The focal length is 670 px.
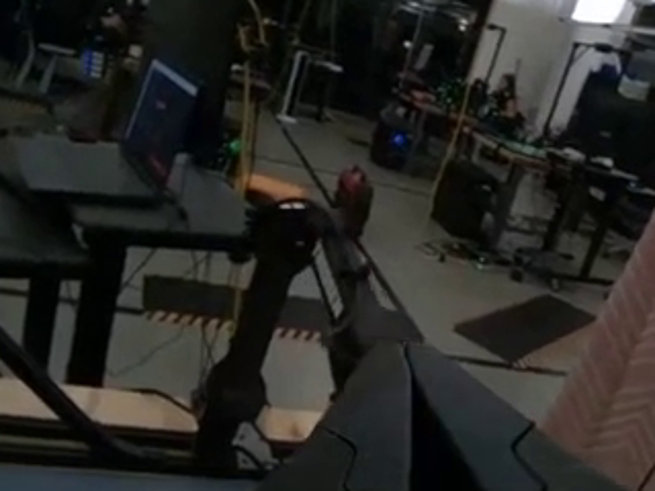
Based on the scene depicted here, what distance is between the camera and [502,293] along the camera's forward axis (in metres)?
4.522

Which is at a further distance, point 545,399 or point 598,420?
point 545,399

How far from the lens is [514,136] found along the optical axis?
553.5cm

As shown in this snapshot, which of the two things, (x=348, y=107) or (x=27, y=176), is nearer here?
(x=27, y=176)

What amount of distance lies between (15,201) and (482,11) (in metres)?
5.170

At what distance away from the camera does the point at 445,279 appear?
449.2 centimetres

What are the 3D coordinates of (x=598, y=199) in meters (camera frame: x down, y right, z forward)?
(-0.355, 2.094, 5.105)

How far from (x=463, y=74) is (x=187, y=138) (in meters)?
4.880

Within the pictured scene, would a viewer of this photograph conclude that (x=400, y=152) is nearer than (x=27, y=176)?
No

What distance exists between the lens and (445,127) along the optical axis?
19.431ft

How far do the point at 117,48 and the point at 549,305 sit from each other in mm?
3607

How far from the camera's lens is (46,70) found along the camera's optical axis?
16.519ft

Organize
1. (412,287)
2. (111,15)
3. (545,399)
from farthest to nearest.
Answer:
(111,15), (412,287), (545,399)

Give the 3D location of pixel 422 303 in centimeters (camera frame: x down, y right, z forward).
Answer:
(35.1, 57.3, 400.8)

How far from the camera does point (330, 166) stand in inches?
226.42

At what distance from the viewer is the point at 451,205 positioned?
17.176 feet

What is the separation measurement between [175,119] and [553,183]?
14.019ft

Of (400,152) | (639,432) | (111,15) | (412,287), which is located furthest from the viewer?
(400,152)

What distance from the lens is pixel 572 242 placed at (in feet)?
17.002

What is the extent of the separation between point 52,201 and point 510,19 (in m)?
5.187

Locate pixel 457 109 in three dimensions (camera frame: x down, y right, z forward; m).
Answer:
(-1.187, 1.136, 5.821)

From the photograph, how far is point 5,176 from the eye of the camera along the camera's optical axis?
1.496 metres

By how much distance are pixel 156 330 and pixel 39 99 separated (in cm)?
279.8
